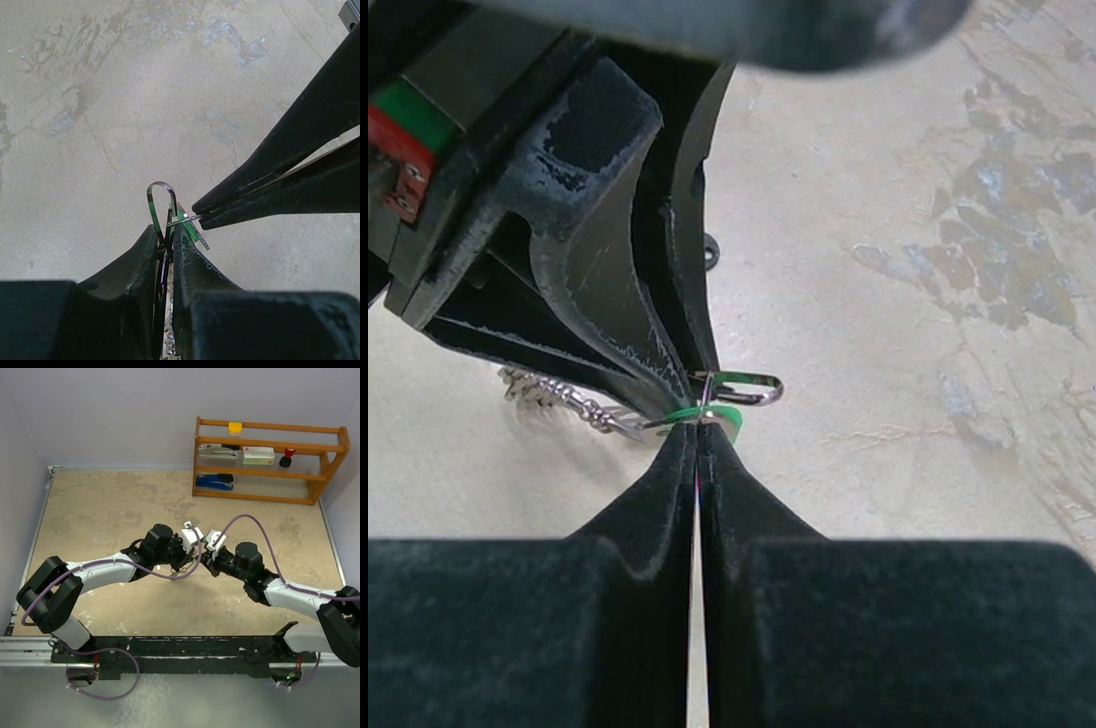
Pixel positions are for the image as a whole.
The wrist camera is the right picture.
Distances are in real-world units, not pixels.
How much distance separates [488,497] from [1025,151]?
0.34 m

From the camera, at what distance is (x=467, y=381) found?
10.15 inches

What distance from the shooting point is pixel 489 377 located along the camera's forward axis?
260 mm

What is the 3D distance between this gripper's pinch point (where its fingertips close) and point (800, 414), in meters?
0.13

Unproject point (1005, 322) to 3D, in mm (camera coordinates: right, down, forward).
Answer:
(134, -20, 299)

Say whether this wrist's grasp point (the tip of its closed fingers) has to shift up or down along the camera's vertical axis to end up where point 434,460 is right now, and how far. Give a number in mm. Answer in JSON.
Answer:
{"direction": "down", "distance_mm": 23}

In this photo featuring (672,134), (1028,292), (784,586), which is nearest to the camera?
(784,586)

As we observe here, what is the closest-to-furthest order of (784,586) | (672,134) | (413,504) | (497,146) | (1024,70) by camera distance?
(784,586), (497,146), (672,134), (413,504), (1024,70)

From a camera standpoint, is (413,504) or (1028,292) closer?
(413,504)

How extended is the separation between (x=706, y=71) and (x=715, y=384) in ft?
0.31

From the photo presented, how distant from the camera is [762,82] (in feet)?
1.14

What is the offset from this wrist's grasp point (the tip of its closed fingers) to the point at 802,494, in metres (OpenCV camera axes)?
(0.039, 0.038, 0.105)

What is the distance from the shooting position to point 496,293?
0.431 feet

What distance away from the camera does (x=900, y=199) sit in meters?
0.32

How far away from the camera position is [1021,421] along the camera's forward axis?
279mm

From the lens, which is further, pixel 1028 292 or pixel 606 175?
pixel 1028 292

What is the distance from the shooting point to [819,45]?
0.04 metres

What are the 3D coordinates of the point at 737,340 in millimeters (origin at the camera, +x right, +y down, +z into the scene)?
(2, -11, 280)

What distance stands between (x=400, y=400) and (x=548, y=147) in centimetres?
22.9

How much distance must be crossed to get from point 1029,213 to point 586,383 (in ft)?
0.90

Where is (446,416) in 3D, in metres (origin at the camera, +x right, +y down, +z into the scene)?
(-0.124, 0.023, 0.251)

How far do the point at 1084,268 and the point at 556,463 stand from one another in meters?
0.28

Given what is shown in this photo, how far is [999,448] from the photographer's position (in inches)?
10.73

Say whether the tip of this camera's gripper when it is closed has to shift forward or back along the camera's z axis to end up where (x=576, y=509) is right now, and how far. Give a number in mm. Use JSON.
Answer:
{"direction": "forward", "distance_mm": 93}

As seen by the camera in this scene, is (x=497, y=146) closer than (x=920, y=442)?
Yes

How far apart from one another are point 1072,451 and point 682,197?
0.789 feet

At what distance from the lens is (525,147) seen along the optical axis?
6.2 cm
